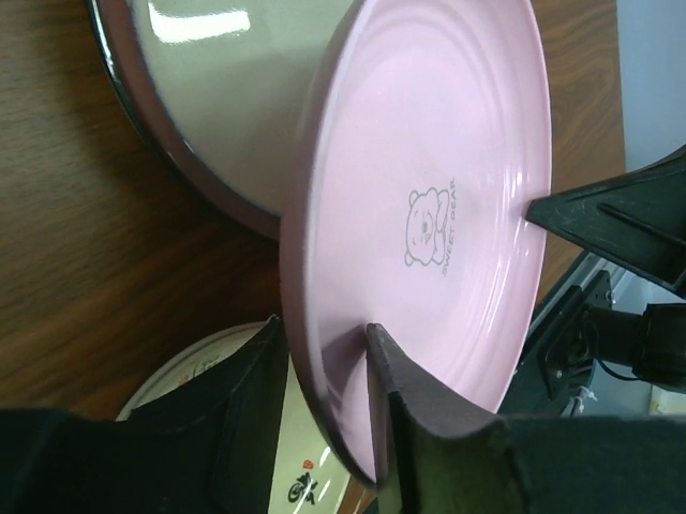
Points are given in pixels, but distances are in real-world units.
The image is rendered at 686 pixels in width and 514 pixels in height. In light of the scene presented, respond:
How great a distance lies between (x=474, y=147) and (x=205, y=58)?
0.125 metres

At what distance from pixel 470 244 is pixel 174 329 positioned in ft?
0.500

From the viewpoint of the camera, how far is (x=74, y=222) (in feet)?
0.553

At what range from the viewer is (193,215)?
200mm

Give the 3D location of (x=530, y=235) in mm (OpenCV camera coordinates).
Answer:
(103, -15, 238)

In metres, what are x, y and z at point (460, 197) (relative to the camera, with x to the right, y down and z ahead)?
(0.053, -0.030, 0.200)

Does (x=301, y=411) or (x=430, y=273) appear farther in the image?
(x=301, y=411)

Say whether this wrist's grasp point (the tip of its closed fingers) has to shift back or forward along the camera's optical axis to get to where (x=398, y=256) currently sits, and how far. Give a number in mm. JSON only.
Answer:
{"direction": "forward", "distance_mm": 20}

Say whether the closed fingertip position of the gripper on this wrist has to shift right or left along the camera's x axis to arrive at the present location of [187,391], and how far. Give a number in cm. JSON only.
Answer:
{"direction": "left", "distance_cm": 2.4}

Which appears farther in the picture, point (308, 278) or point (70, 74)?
point (70, 74)

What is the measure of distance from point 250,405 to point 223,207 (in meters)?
0.102

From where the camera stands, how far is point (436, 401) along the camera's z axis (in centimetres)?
8.0

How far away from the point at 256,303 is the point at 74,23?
146 millimetres

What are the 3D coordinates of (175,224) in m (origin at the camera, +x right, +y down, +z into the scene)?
(-0.082, -0.017, 0.195)

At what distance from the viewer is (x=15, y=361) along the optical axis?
0.160 meters

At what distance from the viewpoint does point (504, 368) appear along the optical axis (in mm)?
224

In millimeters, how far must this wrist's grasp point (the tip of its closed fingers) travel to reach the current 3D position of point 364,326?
14

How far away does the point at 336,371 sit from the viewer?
0.437 ft

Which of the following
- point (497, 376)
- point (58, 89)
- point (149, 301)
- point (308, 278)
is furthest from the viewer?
point (497, 376)

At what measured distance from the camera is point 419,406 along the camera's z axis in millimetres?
77

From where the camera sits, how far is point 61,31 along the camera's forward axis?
0.160m

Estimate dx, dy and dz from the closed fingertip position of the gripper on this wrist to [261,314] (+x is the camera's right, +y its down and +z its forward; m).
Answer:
(-0.041, 0.005, 0.082)

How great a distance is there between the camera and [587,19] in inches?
18.70

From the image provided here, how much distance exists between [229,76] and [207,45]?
0.044 feet

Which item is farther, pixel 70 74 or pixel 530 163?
pixel 530 163

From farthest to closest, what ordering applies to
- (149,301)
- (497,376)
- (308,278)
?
1. (497,376)
2. (149,301)
3. (308,278)

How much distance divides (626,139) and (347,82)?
0.661m
